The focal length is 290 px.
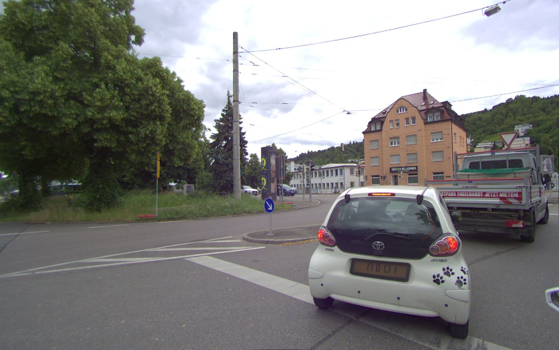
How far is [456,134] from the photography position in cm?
5266

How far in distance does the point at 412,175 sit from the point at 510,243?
1908 inches

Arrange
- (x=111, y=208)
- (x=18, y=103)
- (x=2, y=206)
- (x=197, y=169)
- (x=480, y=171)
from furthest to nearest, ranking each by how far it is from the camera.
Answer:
(x=197, y=169) > (x=2, y=206) > (x=111, y=208) > (x=18, y=103) > (x=480, y=171)

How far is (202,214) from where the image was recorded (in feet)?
52.0

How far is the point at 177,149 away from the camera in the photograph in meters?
19.2

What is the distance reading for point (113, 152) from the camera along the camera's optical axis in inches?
719

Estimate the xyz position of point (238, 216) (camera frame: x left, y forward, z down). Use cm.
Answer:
(217, 1428, 189)

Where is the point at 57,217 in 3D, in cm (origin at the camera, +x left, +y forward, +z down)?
(1174, 1503, 201)

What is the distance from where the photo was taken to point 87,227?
11309 millimetres

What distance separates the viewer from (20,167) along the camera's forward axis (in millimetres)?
21117

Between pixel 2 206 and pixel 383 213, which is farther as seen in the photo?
pixel 2 206

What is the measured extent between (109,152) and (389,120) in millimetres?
48820

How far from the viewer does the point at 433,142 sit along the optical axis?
49.2m

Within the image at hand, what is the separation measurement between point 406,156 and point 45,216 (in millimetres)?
51236

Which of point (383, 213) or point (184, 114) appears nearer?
point (383, 213)

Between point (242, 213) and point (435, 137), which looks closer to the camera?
point (242, 213)

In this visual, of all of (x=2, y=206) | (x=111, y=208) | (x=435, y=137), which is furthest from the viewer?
(x=435, y=137)

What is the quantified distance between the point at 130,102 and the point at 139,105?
1.42 ft

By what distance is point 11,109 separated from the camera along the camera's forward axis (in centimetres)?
1409

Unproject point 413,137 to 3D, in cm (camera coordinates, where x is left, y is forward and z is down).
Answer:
(-2365, 5128, -675)

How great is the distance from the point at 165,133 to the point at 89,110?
5015 millimetres

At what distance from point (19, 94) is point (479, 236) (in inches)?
712

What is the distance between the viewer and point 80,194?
16451 millimetres
